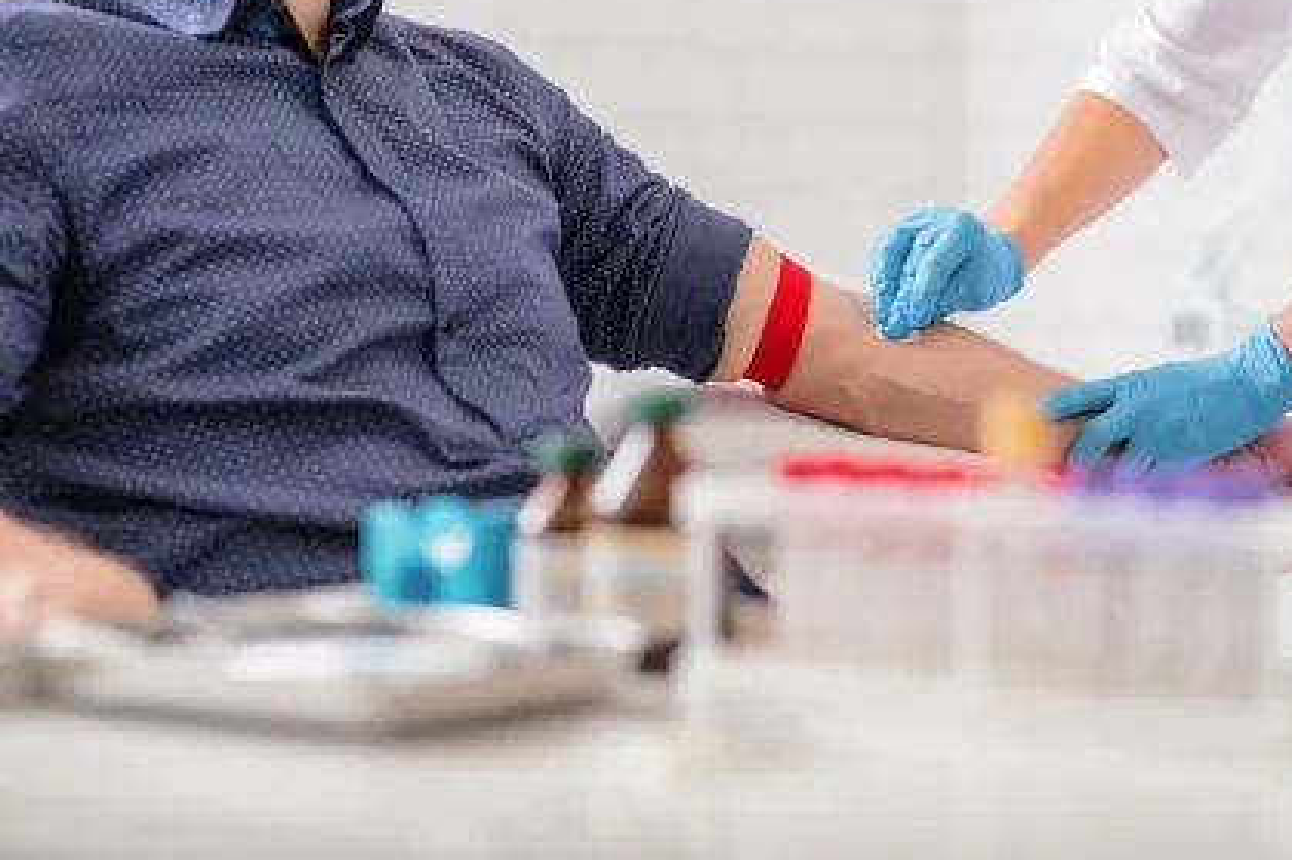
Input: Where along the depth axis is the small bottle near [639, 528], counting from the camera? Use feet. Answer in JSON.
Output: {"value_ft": 4.9}
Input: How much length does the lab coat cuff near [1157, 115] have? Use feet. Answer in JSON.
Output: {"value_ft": 0.3}
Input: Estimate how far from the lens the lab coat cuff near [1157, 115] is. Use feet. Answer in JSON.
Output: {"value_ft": 7.9}
